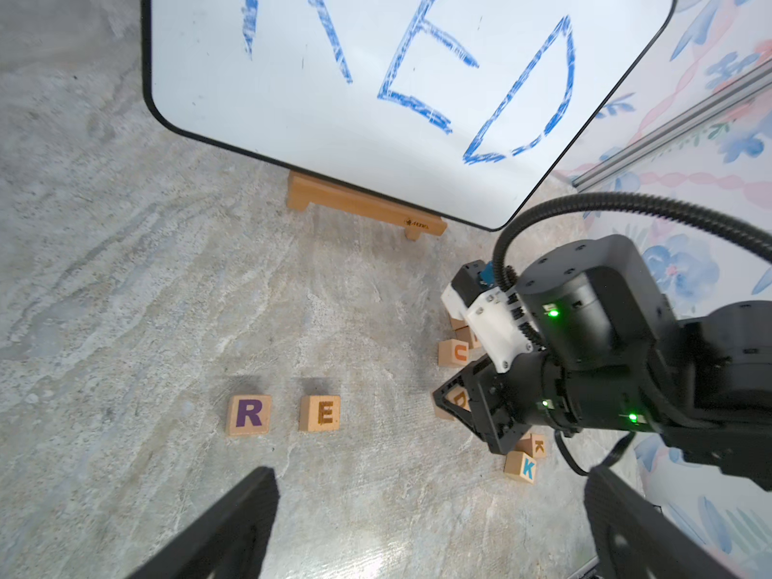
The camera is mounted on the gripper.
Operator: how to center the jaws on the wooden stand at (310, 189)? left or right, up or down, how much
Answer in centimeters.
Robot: 12.3 centimetres left, then 3.0 centimetres up
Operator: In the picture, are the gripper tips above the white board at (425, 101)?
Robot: no
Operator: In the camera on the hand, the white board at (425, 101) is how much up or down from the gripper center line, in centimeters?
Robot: 10.3 centimetres up
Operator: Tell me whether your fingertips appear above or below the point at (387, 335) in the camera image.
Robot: below
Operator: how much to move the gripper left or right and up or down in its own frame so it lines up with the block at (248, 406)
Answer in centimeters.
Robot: 15.3 centimetres left, then 11.1 centimetres down
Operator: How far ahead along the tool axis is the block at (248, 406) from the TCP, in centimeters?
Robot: approximately 13.8 centimetres
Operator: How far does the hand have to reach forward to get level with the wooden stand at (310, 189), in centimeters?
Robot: approximately 27.2 centimetres
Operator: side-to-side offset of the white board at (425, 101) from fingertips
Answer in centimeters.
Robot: 0.7 centimetres left
